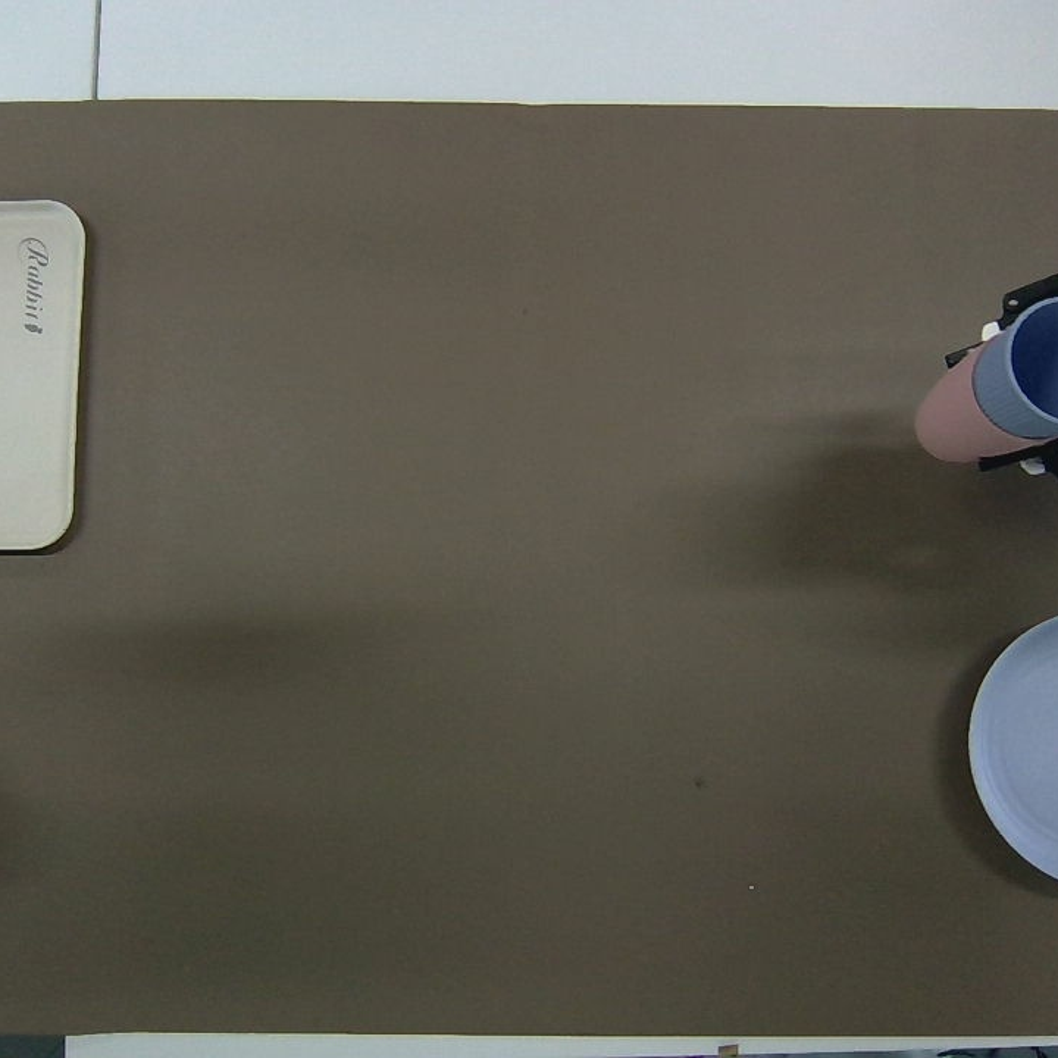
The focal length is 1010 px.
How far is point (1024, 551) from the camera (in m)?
0.85
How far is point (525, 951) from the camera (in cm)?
81.8
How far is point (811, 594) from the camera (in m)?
0.85
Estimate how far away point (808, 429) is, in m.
0.87
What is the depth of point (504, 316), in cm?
88.2
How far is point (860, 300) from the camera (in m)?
0.88
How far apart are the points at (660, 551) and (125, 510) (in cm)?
45.6
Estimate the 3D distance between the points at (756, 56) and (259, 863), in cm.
82.7
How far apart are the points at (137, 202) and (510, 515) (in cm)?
43.1
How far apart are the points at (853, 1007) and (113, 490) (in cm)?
74.7
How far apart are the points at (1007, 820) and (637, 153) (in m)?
0.64
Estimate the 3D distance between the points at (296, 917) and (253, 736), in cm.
15.0
